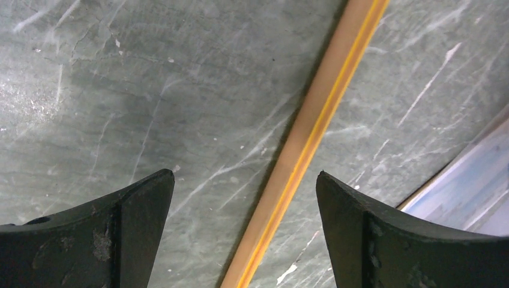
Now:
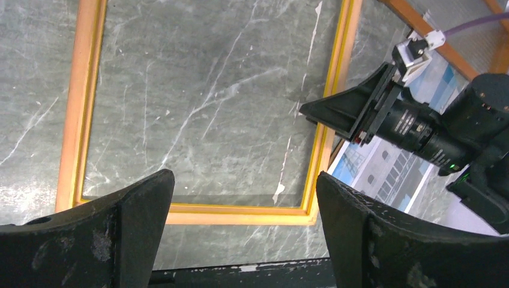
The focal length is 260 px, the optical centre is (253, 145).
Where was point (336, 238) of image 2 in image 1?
on the gripper
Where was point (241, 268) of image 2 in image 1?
out of view
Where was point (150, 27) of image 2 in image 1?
[194, 12]
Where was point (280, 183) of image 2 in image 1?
[294, 264]
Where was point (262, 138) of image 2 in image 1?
[297, 214]
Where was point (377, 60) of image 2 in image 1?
[467, 135]
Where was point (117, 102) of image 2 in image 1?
[86, 141]
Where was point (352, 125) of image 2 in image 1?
hidden
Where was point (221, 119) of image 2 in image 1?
[256, 186]
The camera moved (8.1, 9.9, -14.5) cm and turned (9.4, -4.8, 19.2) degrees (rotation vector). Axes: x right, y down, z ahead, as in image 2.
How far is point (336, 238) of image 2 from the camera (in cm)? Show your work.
Same point in image 1: it moves with the camera, so can't triangulate
Estimated depth ≈ 11.2 cm
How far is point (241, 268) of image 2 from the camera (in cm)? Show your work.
Same point in image 1: out of view, so can't triangulate
Estimated depth ≈ 41.2 cm
